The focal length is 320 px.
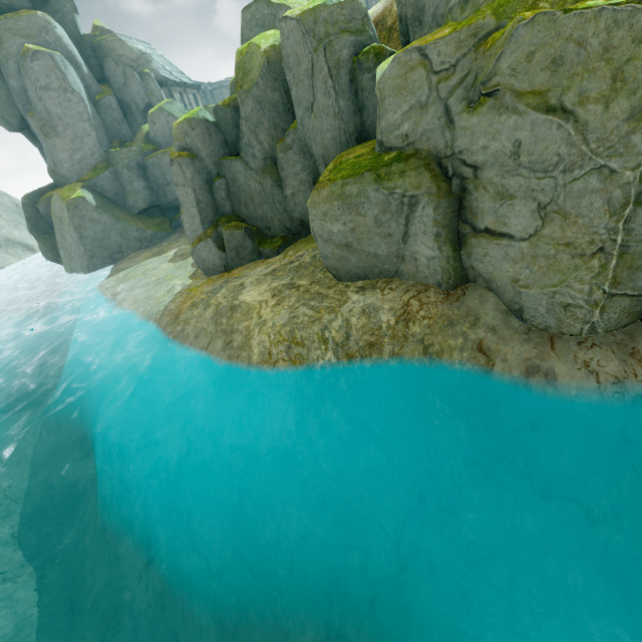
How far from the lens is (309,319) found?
26.7 ft

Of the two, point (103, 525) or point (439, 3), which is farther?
point (103, 525)

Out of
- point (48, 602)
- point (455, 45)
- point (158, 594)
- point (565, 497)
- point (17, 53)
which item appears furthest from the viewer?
point (17, 53)

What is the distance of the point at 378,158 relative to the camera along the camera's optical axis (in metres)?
7.28

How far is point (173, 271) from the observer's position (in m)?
17.4

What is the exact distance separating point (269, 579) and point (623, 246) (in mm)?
9160

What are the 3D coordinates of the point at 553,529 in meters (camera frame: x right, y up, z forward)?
(3.80, -3.41, 5.26)

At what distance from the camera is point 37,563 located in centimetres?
1219

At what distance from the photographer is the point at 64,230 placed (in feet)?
80.4

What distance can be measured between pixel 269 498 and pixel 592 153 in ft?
28.5

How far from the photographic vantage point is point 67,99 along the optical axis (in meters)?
23.5

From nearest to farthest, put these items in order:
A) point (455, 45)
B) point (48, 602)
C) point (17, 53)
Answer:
point (455, 45) < point (48, 602) < point (17, 53)

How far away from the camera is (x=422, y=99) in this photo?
248 inches

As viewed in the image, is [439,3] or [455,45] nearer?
[455,45]

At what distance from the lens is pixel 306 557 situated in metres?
7.15

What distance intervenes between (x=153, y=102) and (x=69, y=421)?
27429 millimetres

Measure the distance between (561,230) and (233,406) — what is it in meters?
7.99

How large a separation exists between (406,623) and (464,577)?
157 cm

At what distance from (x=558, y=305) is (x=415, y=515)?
4.84 metres

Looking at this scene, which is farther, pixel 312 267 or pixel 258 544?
pixel 312 267

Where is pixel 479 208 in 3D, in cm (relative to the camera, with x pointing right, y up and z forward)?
(310, 220, 626)

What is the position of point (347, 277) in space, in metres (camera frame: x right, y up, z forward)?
(0.71, 1.16, 8.53)

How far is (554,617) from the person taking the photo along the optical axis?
15.6 feet
